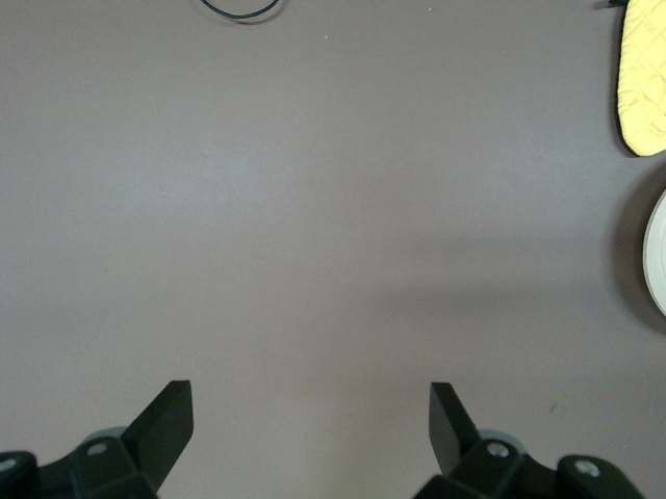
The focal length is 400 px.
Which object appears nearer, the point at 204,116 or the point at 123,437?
the point at 123,437

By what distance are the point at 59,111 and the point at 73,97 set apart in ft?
0.101

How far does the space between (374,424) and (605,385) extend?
0.382 meters

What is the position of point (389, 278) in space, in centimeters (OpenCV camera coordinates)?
(8.3, 3.8, 63.0)

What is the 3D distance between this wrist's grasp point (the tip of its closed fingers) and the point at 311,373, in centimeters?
50.2

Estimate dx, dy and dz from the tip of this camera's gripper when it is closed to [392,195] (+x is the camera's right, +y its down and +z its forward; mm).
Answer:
(97, -151, 452)

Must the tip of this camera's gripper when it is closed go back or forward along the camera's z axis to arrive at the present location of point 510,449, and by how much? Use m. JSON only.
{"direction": "back", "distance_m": 0.061}

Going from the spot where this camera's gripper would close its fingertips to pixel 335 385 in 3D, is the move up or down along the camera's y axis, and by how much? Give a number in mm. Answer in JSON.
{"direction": "down", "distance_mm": 149}

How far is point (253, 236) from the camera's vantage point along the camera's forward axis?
2.045 feet

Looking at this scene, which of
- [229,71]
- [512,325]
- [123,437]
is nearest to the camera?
[123,437]

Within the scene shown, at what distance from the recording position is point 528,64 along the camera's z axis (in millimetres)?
598

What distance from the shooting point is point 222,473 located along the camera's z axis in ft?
2.192

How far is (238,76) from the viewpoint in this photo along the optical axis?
0.600 meters

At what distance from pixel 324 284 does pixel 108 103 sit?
1.400 ft

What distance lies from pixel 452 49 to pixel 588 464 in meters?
0.623

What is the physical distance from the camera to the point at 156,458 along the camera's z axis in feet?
0.404

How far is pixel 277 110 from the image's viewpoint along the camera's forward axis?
23.79 inches

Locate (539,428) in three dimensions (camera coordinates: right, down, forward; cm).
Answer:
(33.5, 28.8, 65.9)

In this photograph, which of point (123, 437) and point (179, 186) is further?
point (179, 186)

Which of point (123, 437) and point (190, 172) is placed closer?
point (123, 437)

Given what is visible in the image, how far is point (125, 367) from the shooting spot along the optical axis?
64.8cm

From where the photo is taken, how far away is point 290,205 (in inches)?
24.31

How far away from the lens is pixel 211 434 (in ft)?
2.166

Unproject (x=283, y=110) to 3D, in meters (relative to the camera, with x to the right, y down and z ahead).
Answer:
(-0.079, -0.215, 0.604)

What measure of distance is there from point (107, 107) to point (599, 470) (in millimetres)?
709

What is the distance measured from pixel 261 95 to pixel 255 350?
39.6 centimetres

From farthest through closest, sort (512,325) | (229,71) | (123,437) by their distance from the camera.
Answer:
(512,325) → (229,71) → (123,437)
